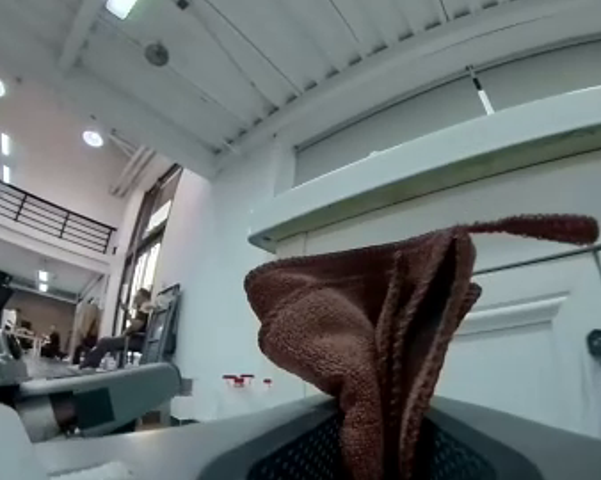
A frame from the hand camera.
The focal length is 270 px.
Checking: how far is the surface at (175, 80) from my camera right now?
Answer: 247 cm
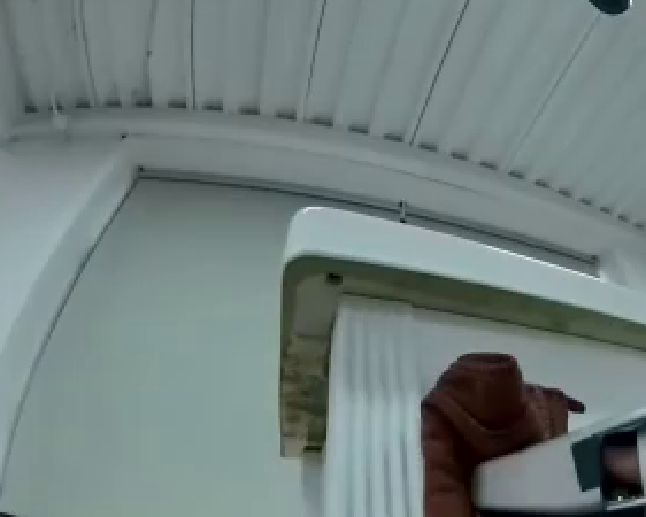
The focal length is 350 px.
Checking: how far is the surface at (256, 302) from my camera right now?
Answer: 180 cm
